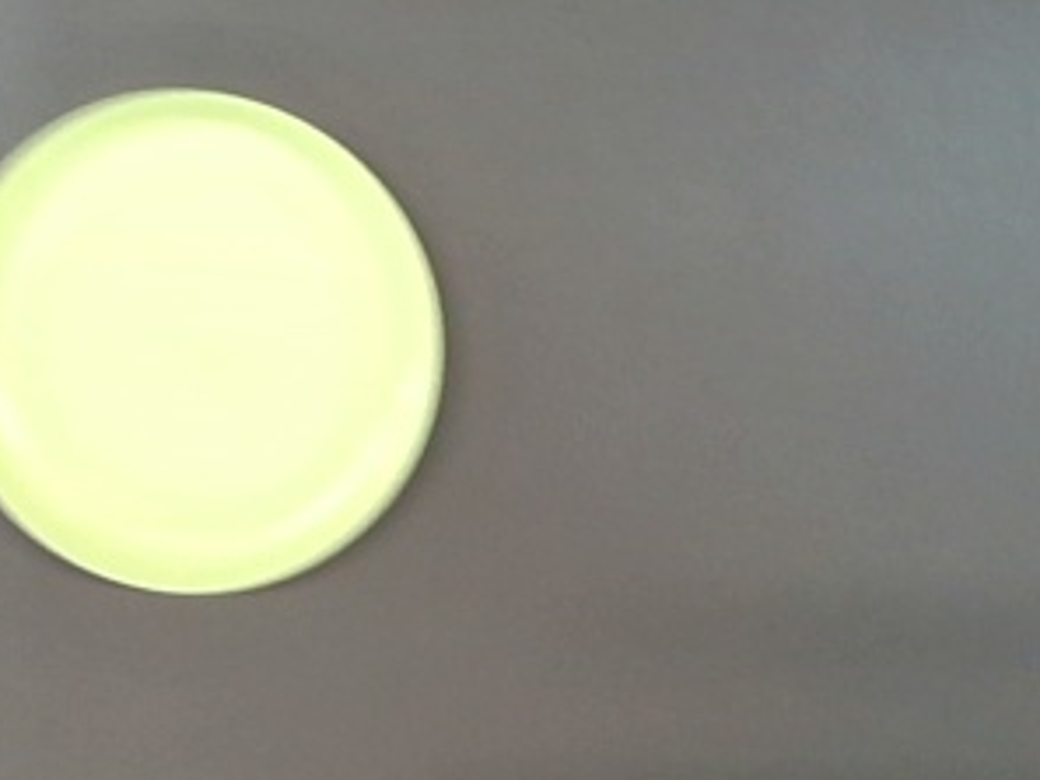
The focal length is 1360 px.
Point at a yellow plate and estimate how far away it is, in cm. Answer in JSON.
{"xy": [190, 344], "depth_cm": 51.5}
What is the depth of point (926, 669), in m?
0.544
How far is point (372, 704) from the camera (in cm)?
54.9
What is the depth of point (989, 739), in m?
0.550
